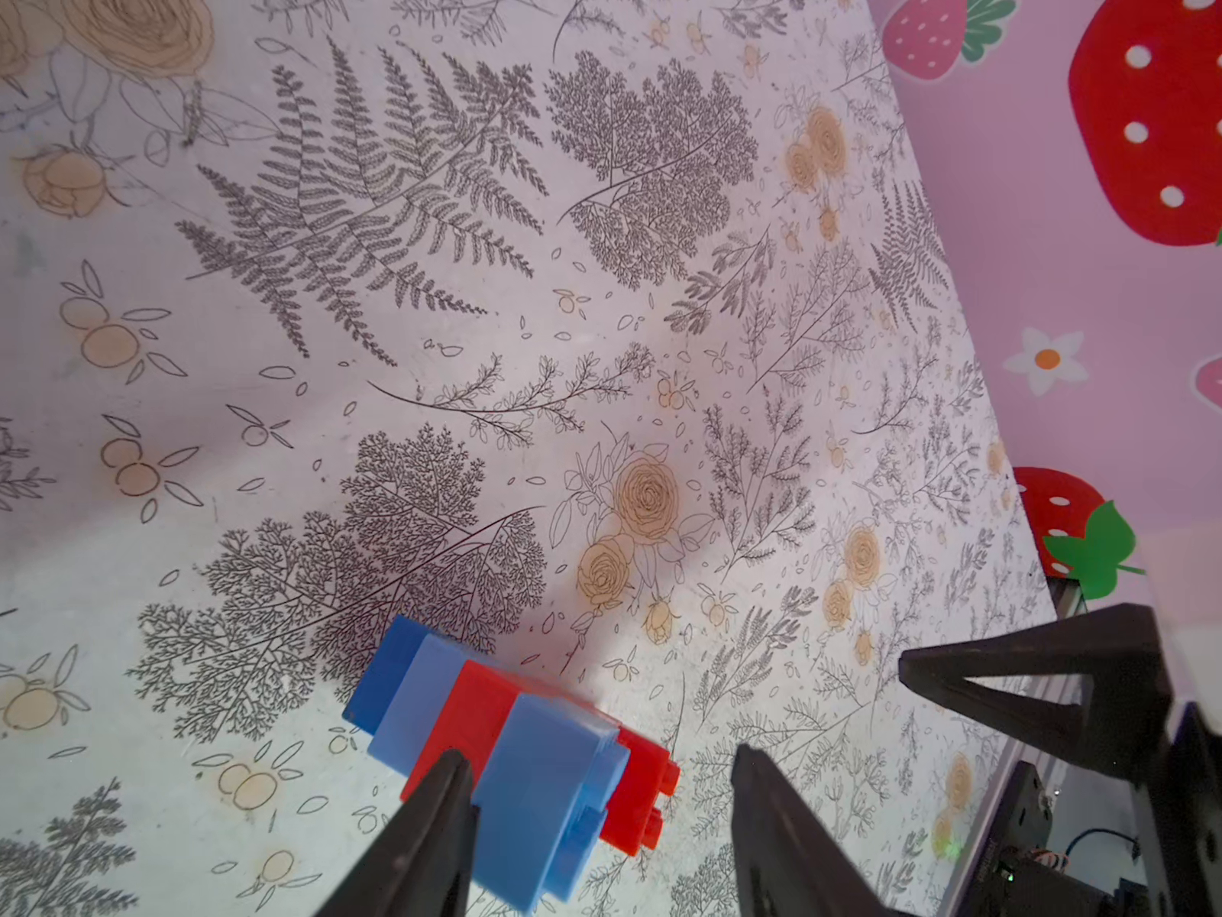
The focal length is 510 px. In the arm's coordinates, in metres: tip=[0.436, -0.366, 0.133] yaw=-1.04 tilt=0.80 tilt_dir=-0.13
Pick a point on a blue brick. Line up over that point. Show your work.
Blue brick: pixel (382, 679)
Going straight down, the gripper lands at: (441, 655)
Error right in the image ≈ -0.025 m
Error up in the image ≈ -0.001 m
Image right, in the arm's axes = (cos(yaw), sin(yaw)) = (cos(-1.04), sin(-1.04)) = (0.506, -0.862)
Image up, in the arm's axes = (-sin(yaw), cos(yaw)) = (0.862, 0.506)
Move = error right · image right + error up · image up = -0.025 · (0.506, -0.862) + (-0.001) · (0.862, 0.506) = (-0.014, 0.021) m
New position = tip + move = (0.436, -0.366) + (-0.014, 0.021) = (0.422, -0.345) m
Length of the move = √((-0.014)² + 0.021²) = 0.025 m
Lined up before moving (within 0.02 m)? 0.025 ≥ 0.02, so no
